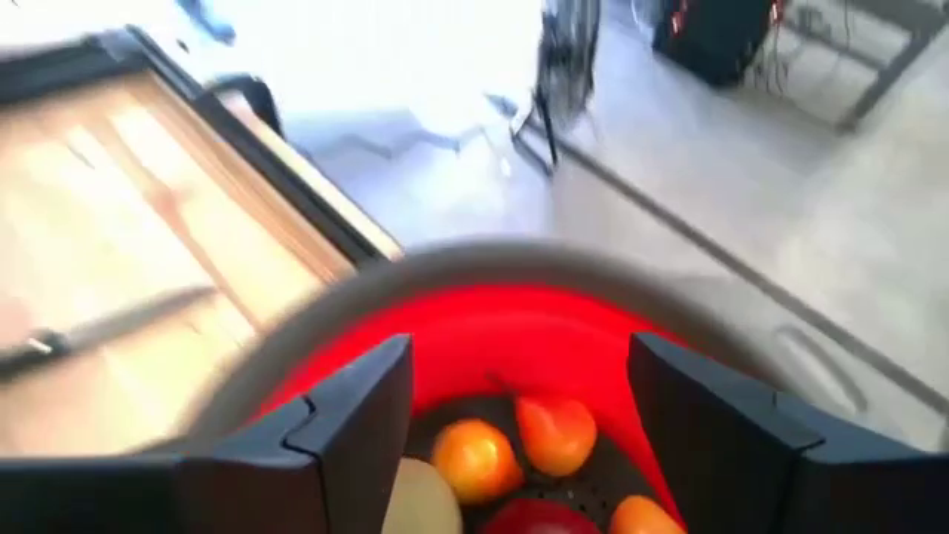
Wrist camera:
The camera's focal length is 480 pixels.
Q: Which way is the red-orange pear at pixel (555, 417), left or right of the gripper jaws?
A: right
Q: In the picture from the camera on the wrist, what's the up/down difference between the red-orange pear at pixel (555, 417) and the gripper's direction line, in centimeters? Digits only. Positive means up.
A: -7
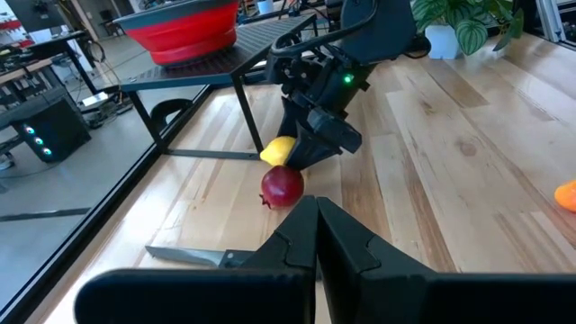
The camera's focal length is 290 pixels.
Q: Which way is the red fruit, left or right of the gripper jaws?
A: left
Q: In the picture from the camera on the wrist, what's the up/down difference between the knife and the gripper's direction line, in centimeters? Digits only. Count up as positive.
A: -13
